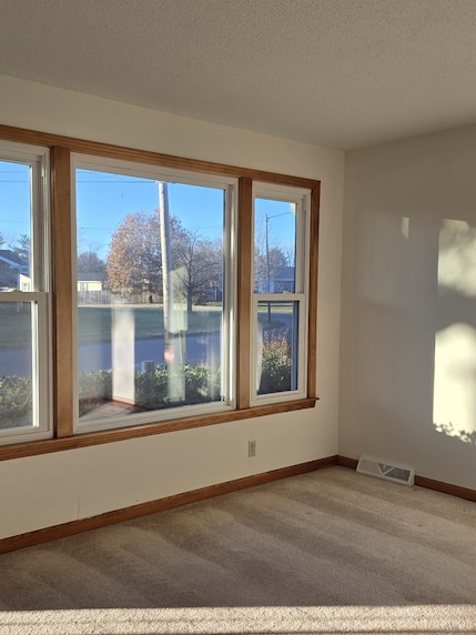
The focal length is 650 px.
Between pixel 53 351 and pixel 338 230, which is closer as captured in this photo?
pixel 53 351

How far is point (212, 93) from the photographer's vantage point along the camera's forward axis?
370cm

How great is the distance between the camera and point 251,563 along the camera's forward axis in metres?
3.33

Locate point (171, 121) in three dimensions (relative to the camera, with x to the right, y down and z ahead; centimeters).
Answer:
(-42, -124, 414)

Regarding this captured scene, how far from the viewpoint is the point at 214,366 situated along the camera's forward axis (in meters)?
4.56

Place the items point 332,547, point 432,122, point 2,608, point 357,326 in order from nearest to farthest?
point 2,608
point 332,547
point 432,122
point 357,326

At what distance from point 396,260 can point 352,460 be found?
163cm

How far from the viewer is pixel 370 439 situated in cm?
508

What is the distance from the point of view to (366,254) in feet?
16.7

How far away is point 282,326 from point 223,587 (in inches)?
90.9

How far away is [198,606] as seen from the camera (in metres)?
2.85

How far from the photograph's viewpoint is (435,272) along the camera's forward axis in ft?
15.2

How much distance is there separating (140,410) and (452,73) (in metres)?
2.63

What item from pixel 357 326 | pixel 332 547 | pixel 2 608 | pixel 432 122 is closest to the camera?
pixel 2 608

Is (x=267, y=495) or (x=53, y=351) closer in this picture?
(x=53, y=351)

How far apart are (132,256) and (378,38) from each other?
191 cm

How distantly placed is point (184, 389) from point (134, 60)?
6.96ft

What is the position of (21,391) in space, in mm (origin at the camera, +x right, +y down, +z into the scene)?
(-1221, 417, 3594)

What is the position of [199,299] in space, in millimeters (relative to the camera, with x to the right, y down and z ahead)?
(-267, -123, 4430)

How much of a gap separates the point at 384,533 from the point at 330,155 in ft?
9.46

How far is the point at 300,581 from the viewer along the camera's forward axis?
3137mm

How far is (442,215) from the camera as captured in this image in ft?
15.1
